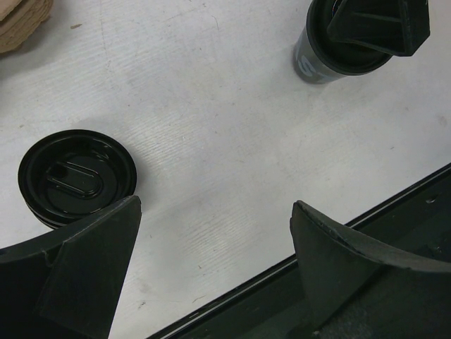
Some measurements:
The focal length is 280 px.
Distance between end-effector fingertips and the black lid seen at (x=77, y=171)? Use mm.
161
